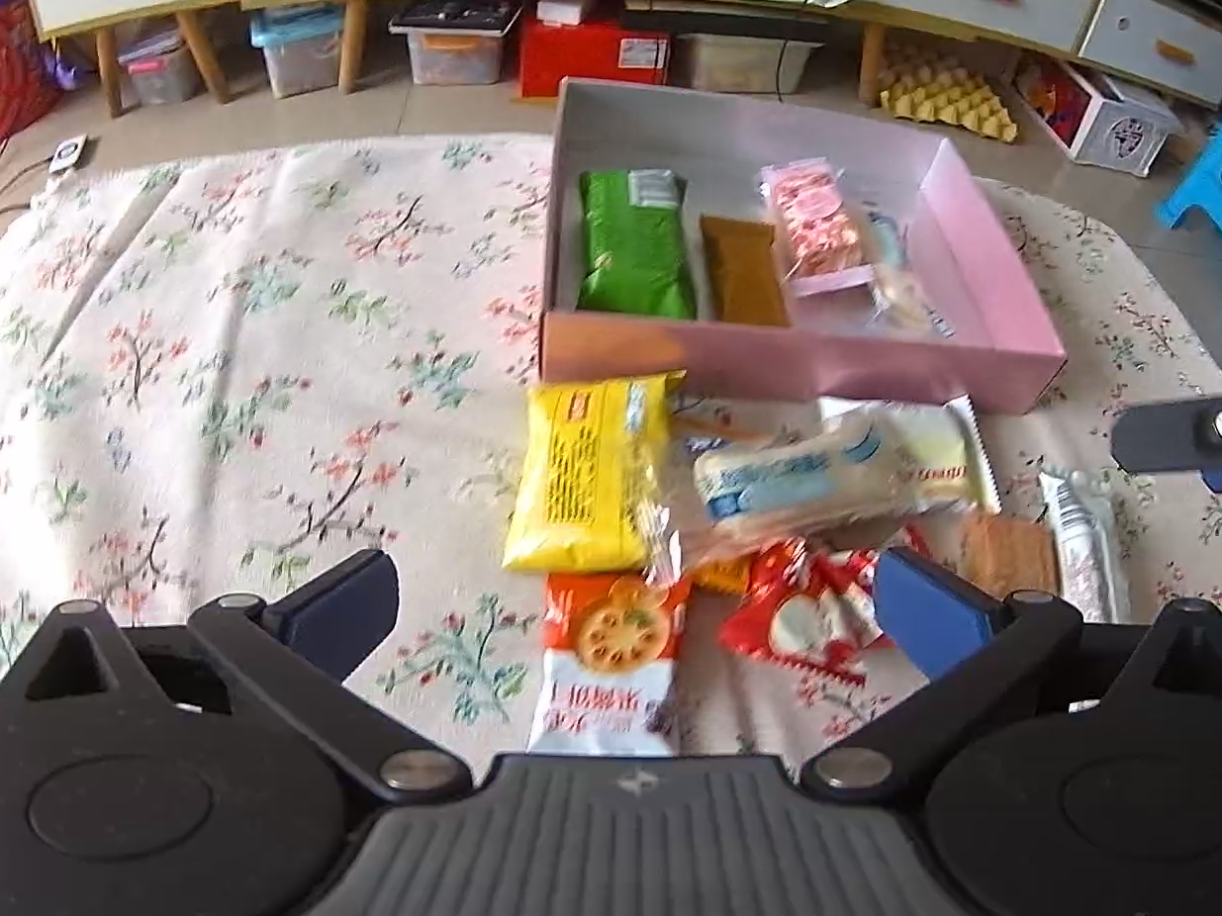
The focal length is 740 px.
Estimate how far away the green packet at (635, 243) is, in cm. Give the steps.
Physical size ~ 4.5 cm
Edges: (582, 242), (686, 244)
Size in the image = sqrt((686 - 582)**2 + (244 - 242)**2) = 104 px
Depth = focal length * physical size / size in the image = 740 * 4.5 / 104 = 32.0 cm
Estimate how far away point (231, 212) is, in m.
0.368
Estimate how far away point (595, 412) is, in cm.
27.8
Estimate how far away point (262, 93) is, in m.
1.049
